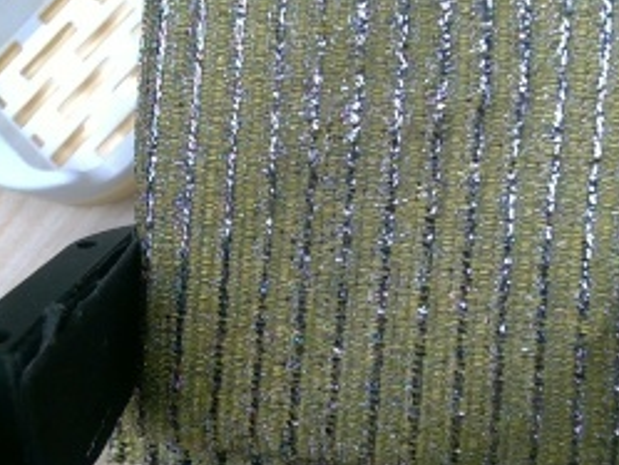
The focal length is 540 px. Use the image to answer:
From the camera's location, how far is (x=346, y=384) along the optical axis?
0.259 ft

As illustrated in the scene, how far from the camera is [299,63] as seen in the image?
3.07 inches

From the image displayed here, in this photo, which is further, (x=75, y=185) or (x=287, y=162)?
(x=75, y=185)

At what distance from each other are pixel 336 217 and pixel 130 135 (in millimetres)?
101

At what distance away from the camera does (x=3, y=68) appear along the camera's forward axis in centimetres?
16.9

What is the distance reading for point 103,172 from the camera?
15.6cm

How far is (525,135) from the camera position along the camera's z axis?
0.075m

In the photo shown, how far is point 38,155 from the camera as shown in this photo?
158 millimetres

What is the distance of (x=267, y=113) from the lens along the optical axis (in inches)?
3.10

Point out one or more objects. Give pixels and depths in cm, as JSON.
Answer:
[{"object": "glittery sponge", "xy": [406, 212], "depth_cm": 7.7}, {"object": "glossy white plastic rack", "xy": [38, 85], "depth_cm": 16.6}]

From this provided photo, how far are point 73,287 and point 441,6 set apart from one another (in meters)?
0.064

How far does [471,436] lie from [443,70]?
0.053m

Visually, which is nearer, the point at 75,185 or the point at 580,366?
the point at 580,366

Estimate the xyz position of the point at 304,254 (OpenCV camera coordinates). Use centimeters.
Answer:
(-0.1, 0.3, 7.9)

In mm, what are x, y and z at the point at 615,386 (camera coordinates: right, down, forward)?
(44, 22, 74)

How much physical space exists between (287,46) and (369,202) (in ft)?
0.085

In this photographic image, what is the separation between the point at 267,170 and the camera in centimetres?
7.9
